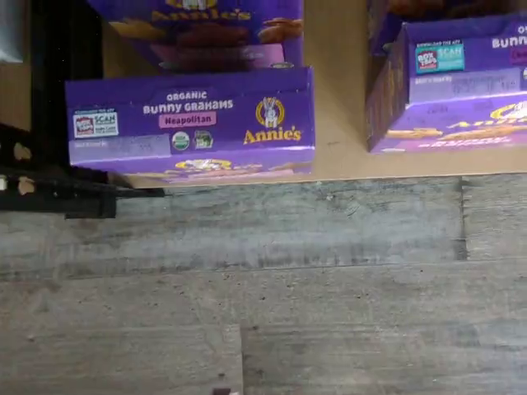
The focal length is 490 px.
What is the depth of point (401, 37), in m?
0.27
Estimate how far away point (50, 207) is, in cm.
42.7
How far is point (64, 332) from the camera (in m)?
0.56
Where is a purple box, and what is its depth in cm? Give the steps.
Pixel: (184, 127)
Opposite edges: (69, 135), (314, 120)
Apparent size = √((314 − 69)² + (135 − 120)²) = 245 px
True size ≈ 13.5 cm
Distance = focal length × true size / apparent size = 490 × 13.5 / 245 = 27.0 cm
